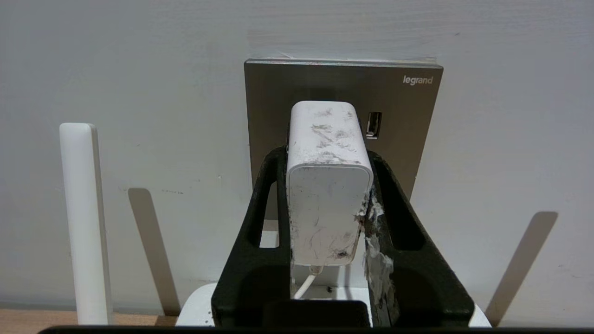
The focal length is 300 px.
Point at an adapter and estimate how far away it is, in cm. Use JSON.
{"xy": [326, 185], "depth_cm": 10.1}
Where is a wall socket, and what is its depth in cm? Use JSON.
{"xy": [404, 106], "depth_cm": 14.7}
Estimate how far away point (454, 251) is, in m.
0.200
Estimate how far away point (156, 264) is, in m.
0.216
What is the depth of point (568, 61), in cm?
14.3
